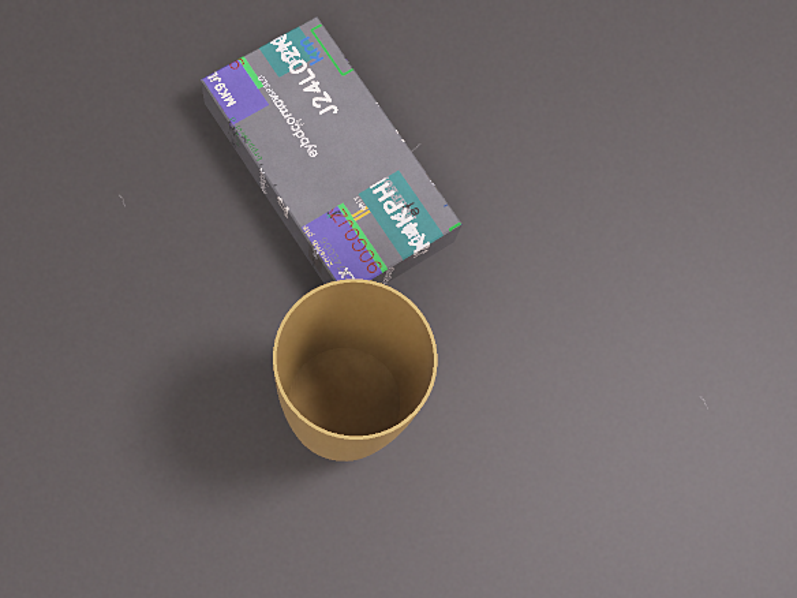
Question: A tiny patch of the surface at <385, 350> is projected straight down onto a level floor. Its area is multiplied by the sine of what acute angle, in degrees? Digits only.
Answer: 4

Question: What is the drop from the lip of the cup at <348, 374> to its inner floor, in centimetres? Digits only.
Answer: 8.4

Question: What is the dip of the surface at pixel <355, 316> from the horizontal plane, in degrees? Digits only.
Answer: 87

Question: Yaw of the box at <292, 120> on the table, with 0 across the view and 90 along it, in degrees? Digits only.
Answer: 56

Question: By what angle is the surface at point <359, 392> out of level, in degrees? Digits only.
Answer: 0

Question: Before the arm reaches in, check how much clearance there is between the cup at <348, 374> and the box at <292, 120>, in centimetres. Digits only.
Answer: 1.5

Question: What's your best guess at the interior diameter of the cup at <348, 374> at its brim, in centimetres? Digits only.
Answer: 5.5

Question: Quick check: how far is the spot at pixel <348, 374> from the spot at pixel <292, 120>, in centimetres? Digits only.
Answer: 11.2

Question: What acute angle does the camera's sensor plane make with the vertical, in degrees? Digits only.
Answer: 73

